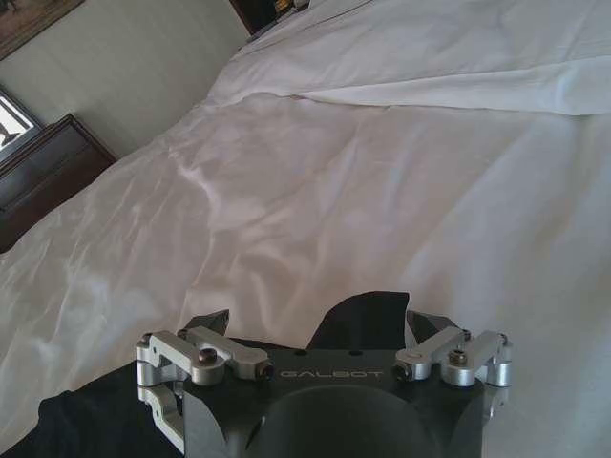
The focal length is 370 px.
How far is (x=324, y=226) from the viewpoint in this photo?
0.325 metres

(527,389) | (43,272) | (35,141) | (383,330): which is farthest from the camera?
(35,141)

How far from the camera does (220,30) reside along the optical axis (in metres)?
3.101

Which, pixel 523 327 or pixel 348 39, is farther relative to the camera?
pixel 348 39

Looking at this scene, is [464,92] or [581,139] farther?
[464,92]

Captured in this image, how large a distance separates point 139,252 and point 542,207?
0.474 metres

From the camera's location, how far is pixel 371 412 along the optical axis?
0.098 metres

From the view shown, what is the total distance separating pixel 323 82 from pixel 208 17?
301.5cm

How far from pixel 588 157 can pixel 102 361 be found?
0.451 meters

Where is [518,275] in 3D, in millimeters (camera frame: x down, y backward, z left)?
(23, -201, -118)

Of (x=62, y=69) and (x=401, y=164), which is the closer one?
(x=401, y=164)

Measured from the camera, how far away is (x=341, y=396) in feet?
0.339

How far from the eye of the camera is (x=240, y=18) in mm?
3071

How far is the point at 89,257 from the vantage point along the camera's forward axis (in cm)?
62.2

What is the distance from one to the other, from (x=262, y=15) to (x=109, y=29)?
46.96 inches

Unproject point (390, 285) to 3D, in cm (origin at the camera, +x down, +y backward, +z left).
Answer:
(3.5, -24.6, -5.9)

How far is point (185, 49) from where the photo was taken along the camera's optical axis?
3032 millimetres

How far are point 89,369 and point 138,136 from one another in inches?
120.03

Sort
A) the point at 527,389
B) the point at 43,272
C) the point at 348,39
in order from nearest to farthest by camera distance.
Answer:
1. the point at 527,389
2. the point at 348,39
3. the point at 43,272

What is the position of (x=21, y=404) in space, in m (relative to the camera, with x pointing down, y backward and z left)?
(0.189, -0.407, 0.307)

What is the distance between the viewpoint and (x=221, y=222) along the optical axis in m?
0.467

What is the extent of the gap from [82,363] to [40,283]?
0.387 metres

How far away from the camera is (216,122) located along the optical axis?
923 millimetres
